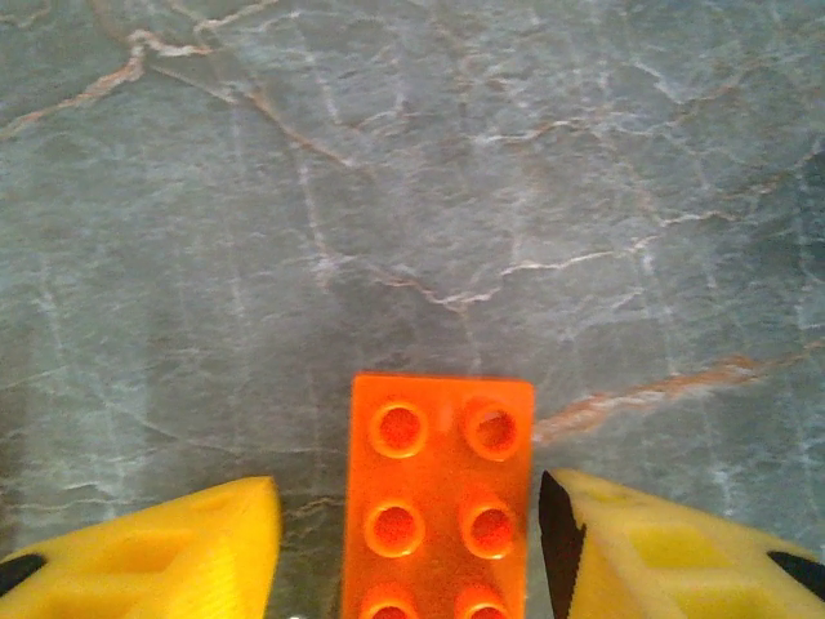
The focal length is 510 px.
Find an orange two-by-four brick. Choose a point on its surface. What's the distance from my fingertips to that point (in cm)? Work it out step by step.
Where the fingertips would meet: pixel (412, 498), depth ≈ 9.4 cm
Orange two-by-four brick: pixel (440, 445), depth ≈ 8.4 cm
Ahead = object depth - fingertip depth = 8.4 - 9.4 = -1.0 cm
Right of the fingertips ≈ 0.4 cm
Down from the fingertips ≈ -1.2 cm
Distance = sqrt(ahead^2 + right^2 + down^2) = sqrt((-1.0)^2 + 0.4^2 + (-1.2)^2) = 1.6 cm
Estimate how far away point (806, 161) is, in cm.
10.3
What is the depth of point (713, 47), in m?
0.102
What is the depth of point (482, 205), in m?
0.098
